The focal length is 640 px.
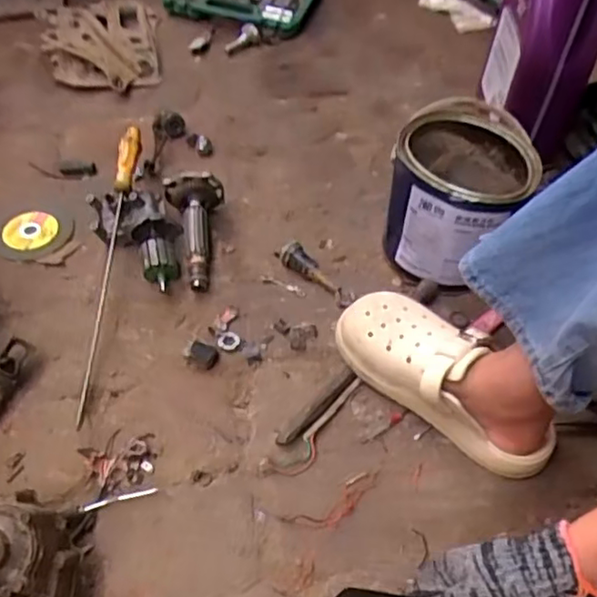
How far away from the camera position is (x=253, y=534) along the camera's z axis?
1.973 feet

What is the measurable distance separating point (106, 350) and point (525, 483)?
0.466 metres

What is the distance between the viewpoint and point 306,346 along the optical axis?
712 mm

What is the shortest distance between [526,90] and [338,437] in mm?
588

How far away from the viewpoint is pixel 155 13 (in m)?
1.053

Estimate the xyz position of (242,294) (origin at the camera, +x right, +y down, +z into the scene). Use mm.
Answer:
(-65, -4, 749)

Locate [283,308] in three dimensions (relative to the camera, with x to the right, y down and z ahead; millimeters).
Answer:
(-17, 12, 738)

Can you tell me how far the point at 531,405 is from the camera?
0.579 m

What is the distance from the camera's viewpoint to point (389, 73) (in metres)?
1.021

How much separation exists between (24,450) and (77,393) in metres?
0.076

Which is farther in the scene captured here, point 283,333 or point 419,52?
point 419,52

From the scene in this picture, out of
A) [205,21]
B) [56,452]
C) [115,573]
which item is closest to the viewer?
[115,573]

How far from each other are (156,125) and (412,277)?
0.416m

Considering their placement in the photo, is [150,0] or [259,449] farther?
[150,0]

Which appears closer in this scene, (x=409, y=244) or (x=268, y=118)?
(x=409, y=244)

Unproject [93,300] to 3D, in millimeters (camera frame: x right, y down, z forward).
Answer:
(-234, 3, 741)

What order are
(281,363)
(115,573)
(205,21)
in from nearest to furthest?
(115,573) → (281,363) → (205,21)

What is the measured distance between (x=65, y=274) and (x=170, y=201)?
15.3 centimetres

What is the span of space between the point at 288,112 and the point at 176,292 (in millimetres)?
352

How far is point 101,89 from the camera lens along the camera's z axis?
94.4 cm

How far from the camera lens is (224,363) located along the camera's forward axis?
0.698m

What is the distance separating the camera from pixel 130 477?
61.5 cm

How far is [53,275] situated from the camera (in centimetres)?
75.9
